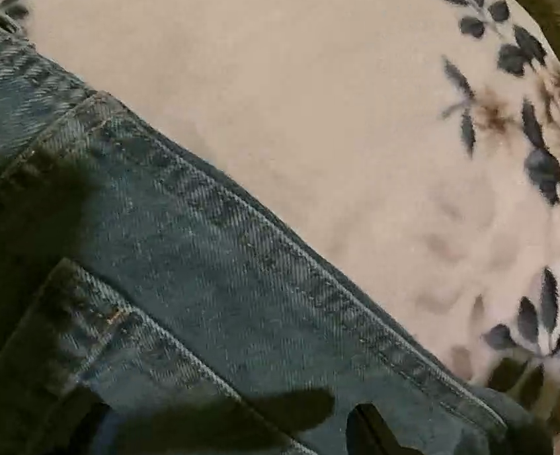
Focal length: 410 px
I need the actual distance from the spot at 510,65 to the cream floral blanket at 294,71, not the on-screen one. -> 13.4 cm
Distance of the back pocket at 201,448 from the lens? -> 11.6 cm
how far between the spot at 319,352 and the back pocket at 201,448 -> 5.2 cm
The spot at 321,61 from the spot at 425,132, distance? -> 5.1 cm
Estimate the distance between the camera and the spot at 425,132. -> 16.2 cm
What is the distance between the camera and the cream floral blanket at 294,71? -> 14.7 cm
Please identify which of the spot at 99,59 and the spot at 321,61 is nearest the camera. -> the spot at 99,59
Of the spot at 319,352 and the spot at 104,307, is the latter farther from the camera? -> no
